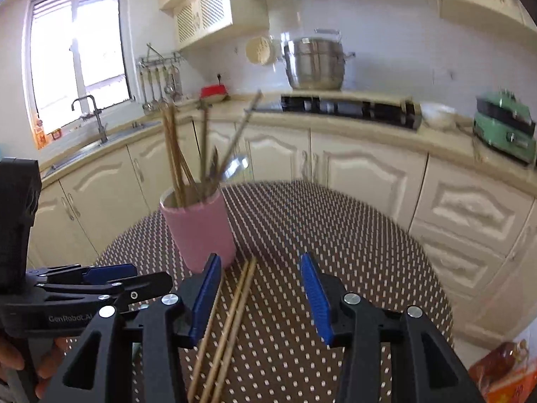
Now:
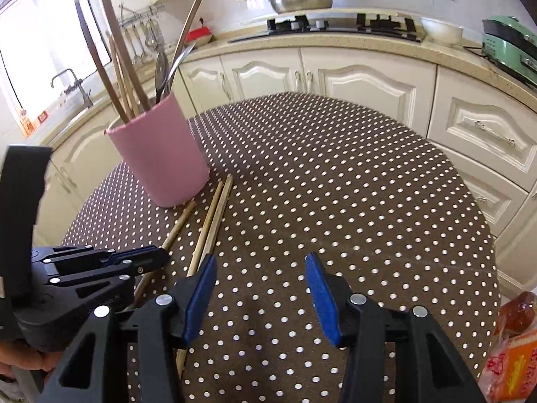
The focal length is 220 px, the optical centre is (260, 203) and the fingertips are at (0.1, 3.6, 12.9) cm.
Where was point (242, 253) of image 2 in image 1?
[266, 317]
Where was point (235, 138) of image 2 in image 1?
[255, 221]
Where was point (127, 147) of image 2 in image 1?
[178, 228]
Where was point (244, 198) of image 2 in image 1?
[265, 276]
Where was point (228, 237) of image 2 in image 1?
[254, 305]
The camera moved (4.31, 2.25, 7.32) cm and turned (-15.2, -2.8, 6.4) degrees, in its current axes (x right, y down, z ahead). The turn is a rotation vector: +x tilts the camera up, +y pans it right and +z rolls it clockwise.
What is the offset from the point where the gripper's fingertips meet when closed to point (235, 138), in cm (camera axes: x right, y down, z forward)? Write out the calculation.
Same point in image 1: (255, 221)
Lens distortion: small
Without the rotation = (255, 221) rotated by (15.2, 2.8, -6.4) degrees = (265, 162)
Shift in x = 265 - 235 = 30 px
Pixels from centre = 265 - 260 = 5 px
Depth = (focal length · move right - pixels from centre · move ahead) / shift = (220 · 4.31 - 5 · 7.32) / 30 = (948.2 - 36.6) / 30 = 911.6 / 30 = 30.4 cm
Right of the camera ≈ -3.6 cm
Down from the camera ≈ -9.3 cm
Offset = (right, down, depth) - fingertips = (-3.6, -9.3, 30.4) - (0.1, 3.6, 12.9) = (-3.7, -12.9, 17.5) cm
Would closing now pinch that exact spot? no
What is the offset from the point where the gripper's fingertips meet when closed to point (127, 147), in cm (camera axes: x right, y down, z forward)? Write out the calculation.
Same point in image 1: (178, 228)
Lens distortion: too large to triangulate
Depth by eye ≈ 17.3 cm
Right of the camera ≈ -12.5 cm
Down from the camera ≈ -5.2 cm
Offset = (right, down, depth) - fingertips = (-12.5, -5.2, 17.3) - (0.1, 3.6, 12.9) = (-12.6, -8.8, 4.4) cm
Would closing now pinch that exact spot? no
